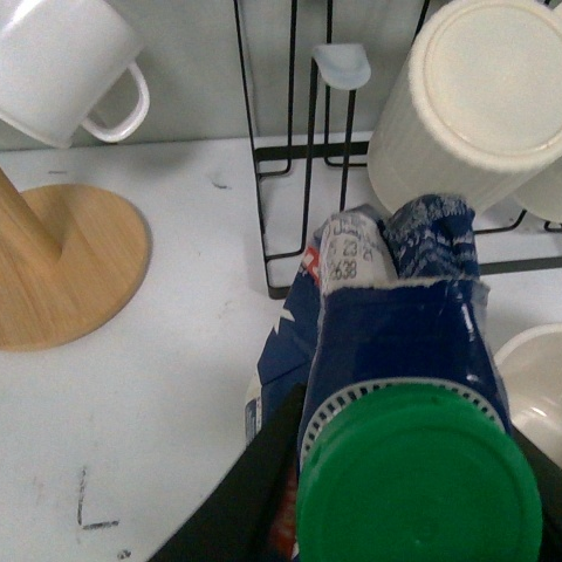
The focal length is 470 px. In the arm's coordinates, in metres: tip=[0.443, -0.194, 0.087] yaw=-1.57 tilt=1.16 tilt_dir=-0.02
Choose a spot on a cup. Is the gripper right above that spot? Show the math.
Cup: pixel (39, 61)
Where the gripper would land: (372, 386)
Gap right in the picture ~ -0.129 m
Gap up in the picture ~ 0.142 m
Picture right, in the arm's axes = (cos(yaw), sin(yaw)) = (cos(-1.57), sin(-1.57)) = (0.001, -1.000)
Picture up, in the arm's axes = (-sin(yaw), cos(yaw)) = (1.000, 0.001)
Move = gap right * picture right + gap up * picture up = -0.129 * (0.001, -1.000) + 0.142 * (1.000, 0.001) = (0.142, 0.129) m
Target = tip + move = (0.443, -0.194) + (0.142, 0.129) = (0.585, -0.065) m
Length of the move = sqrt(0.142**2 + 0.129**2) = 0.192 m
Lined up (within 0.02 m)? 0.192 >= 0.02, so no
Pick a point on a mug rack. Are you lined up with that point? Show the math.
Mug rack: pixel (290, 151)
Where the gripper would land: (372, 386)
Gap right in the picture ~ -0.032 m
Gap up in the picture ~ 0.252 m
Picture right, in the arm's axes = (cos(yaw), sin(yaw)) = (cos(-1.57), sin(-1.57)) = (0.001, -1.000)
Picture up, in the arm's axes = (-sin(yaw), cos(yaw)) = (1.000, 0.001)
Move = gap right * picture right + gap up * picture up = -0.032 * (0.001, -1.000) + 0.252 * (1.000, 0.001) = (0.252, 0.032) m
Target = tip + move = (0.443, -0.194) + (0.252, 0.032) = (0.695, -0.162) m
Length of the move = sqrt(0.252**2 + 0.032**2) = 0.254 m
Lined up (within 0.02 m)? 0.254 >= 0.02, so no
